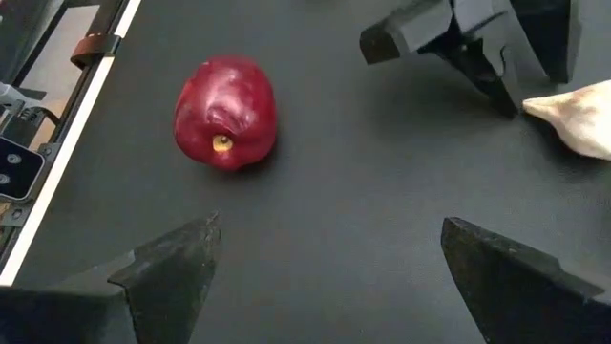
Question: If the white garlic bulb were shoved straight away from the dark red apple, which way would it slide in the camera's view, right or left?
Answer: right

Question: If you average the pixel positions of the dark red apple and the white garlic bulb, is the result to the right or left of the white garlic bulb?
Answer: left

